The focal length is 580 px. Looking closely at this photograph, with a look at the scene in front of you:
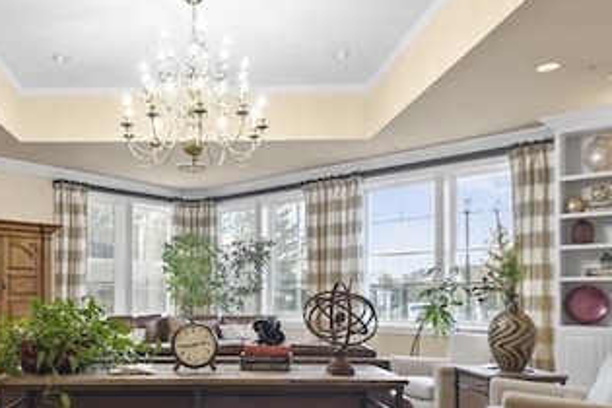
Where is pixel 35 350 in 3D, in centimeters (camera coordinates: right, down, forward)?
(-125, 68, 244)

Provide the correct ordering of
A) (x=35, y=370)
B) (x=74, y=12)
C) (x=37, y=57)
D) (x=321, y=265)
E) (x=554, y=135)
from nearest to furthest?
(x=35, y=370), (x=74, y=12), (x=37, y=57), (x=554, y=135), (x=321, y=265)

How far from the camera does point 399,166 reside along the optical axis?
24.5ft

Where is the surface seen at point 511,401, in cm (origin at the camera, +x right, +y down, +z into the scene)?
(122, 122, 370)

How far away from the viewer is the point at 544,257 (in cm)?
635

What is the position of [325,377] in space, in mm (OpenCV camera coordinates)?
(80, 793, 2602)

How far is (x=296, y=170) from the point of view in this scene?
7958mm

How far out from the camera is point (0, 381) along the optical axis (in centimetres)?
230

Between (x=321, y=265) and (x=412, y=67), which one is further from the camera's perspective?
(x=321, y=265)

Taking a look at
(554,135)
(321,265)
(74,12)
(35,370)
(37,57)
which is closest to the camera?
(35,370)

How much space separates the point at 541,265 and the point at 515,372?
1.86 meters

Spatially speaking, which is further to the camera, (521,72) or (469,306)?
(469,306)

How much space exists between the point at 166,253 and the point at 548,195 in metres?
4.64

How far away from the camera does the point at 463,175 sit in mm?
7144

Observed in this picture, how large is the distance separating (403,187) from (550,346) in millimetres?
2460

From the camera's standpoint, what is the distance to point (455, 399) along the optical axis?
5100 millimetres

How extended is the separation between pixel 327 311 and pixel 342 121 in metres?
3.85

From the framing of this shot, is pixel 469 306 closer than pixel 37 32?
No

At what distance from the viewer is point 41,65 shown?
17.2ft

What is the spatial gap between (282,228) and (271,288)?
0.91 meters

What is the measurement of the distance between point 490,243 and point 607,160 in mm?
1299

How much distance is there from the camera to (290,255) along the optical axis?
8444 millimetres

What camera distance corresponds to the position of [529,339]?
481cm
